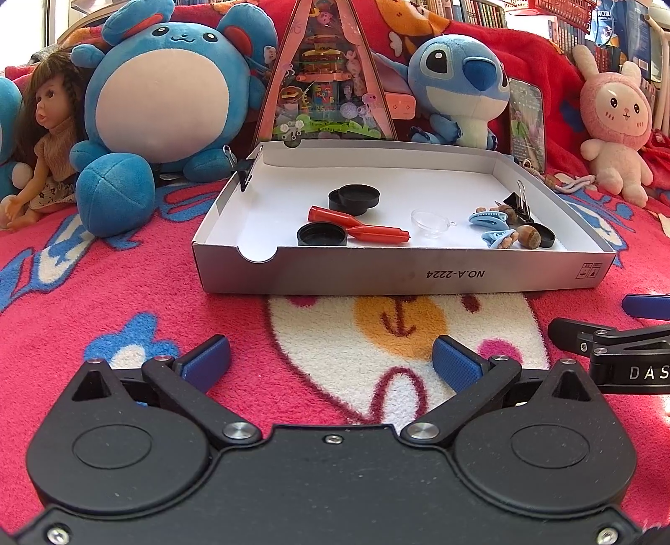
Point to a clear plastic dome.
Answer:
(431, 220)

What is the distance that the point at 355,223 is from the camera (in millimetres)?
226

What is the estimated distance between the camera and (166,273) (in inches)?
7.45

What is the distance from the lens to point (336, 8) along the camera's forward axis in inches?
9.91

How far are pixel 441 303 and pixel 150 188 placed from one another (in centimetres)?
25.0

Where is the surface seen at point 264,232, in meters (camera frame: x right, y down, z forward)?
(-0.051, -0.023, 0.227)

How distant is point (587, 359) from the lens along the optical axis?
13.5cm

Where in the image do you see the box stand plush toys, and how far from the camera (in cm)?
(163, 92), 24.0 cm

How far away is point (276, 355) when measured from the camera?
0.483ft

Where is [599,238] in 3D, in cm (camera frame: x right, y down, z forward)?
(22.0, -2.1, 18.7)

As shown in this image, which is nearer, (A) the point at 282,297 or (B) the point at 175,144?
(A) the point at 282,297

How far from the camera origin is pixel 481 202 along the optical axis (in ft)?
0.951

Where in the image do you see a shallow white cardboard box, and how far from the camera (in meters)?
(419, 275), 0.169 meters

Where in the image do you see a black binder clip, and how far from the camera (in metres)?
[517,203], 0.250 metres

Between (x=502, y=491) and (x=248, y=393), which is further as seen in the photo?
(x=248, y=393)

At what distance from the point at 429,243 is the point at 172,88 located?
0.279 metres

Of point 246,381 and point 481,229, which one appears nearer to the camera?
point 246,381

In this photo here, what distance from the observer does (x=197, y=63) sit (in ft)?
0.816

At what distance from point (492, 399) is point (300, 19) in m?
0.358

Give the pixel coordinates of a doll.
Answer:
[46,126]

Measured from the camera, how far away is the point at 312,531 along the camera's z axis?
0.110 ft

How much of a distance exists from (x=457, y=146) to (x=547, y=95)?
0.281 meters

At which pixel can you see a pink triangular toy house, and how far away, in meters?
[325, 76], 0.313 meters
